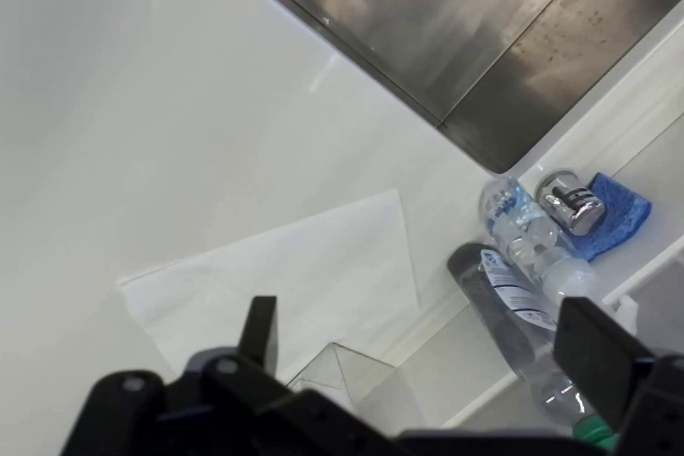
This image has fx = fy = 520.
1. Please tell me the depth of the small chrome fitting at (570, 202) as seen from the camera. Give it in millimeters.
495
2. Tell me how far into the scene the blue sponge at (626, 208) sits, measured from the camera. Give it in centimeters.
49.0
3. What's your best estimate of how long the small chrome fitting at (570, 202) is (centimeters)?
6.6
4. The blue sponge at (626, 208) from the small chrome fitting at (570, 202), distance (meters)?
0.051
